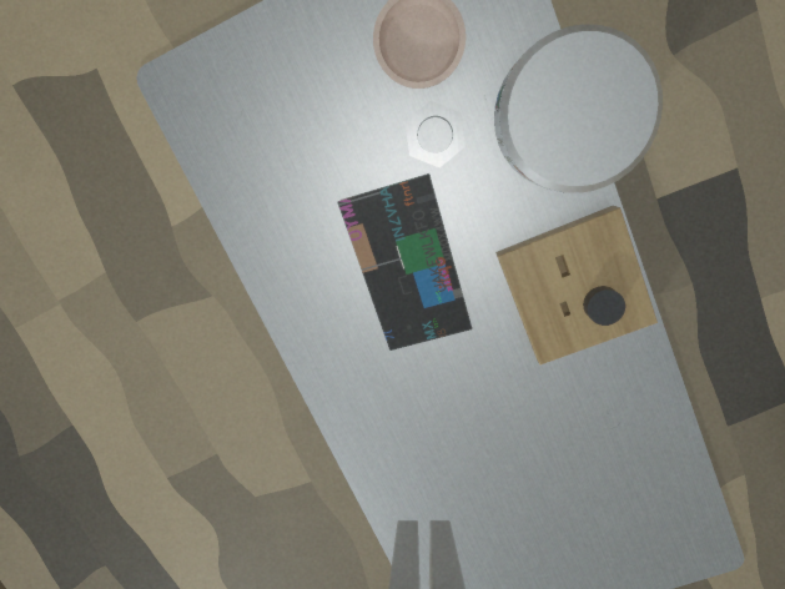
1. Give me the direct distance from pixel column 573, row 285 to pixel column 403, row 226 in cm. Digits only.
10.9
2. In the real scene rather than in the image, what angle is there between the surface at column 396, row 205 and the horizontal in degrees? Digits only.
10
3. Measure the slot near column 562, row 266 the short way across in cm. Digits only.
0.5
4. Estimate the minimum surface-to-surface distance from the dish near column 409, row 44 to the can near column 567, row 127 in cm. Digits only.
2.7
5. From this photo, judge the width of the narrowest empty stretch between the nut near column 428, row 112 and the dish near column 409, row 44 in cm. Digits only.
0.8
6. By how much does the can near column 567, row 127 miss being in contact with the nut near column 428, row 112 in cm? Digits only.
1.9
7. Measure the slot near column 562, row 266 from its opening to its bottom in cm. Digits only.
0.9
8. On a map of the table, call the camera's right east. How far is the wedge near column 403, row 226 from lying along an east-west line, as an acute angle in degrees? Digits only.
73
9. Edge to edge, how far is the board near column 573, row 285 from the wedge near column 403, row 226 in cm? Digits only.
2.6
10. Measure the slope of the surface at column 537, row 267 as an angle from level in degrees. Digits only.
0
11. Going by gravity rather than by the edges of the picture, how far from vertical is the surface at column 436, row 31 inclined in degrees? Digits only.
90
